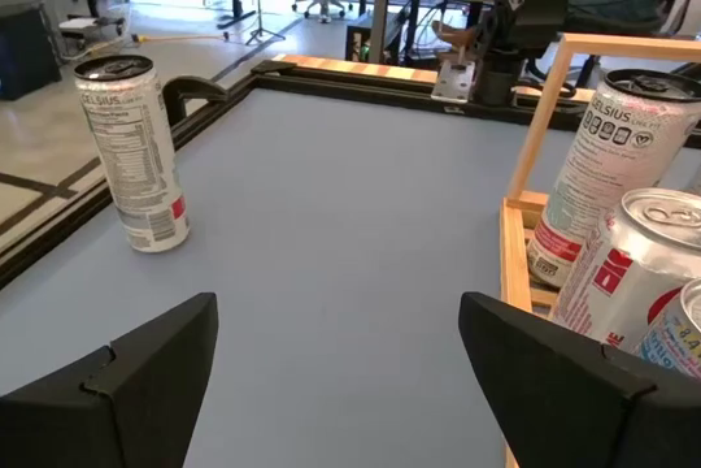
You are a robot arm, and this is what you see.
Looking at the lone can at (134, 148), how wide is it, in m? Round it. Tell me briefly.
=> 0.06 meters, roughly.
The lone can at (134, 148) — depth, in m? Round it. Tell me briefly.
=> Roughly 0.32 meters from the viewpoint.
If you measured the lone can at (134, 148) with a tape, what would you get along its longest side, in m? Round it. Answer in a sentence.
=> I make the lone can at (134, 148) about 0.16 meters.
